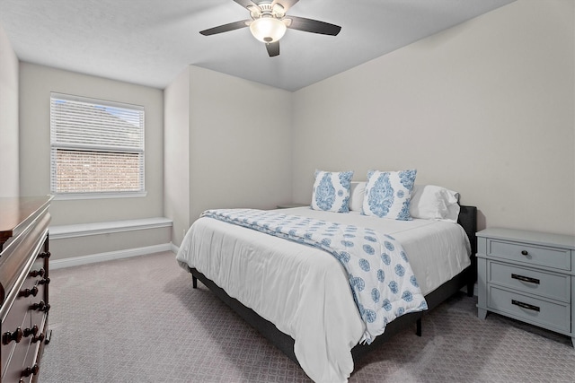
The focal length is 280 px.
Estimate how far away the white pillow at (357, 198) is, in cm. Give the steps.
Endpoints: (359, 181), (354, 211)
True size ≈ 34.6 cm
Apparent size = √((359 - 354)² + (211 - 181)²) = 30 px
Distance from the camera = focal length × true size / apparent size = 280 × 34.6 / 30 = 322.9 cm
